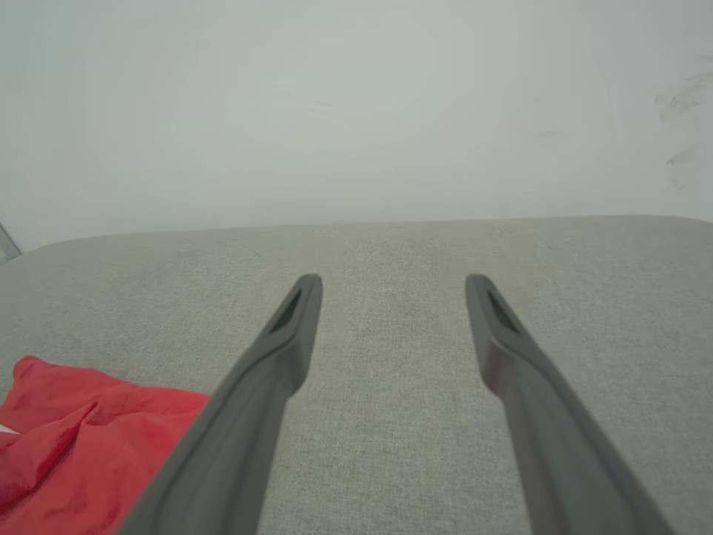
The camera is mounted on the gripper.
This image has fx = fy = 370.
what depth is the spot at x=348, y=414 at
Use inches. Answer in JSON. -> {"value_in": 10.0}
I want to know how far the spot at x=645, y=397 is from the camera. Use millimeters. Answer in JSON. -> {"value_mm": 226}
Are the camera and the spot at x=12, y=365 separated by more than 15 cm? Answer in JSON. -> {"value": true}
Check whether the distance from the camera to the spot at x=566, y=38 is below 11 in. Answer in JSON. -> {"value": false}
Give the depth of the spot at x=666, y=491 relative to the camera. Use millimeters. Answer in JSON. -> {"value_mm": 182}
